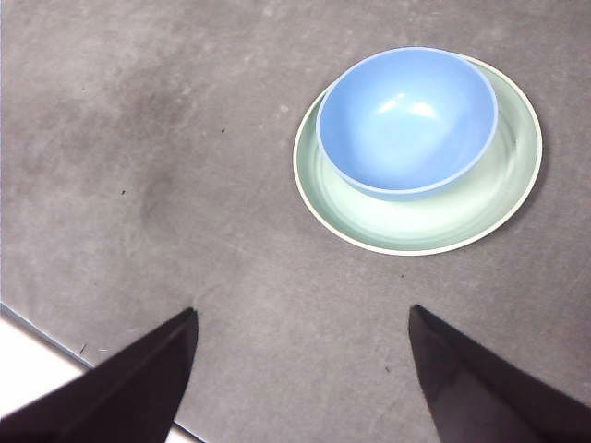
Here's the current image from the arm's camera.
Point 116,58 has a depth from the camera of 527 mm.
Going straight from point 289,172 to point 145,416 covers 319 mm.
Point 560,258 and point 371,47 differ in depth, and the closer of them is point 560,258.
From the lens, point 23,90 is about 546 mm away.
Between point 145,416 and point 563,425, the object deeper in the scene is point 145,416.
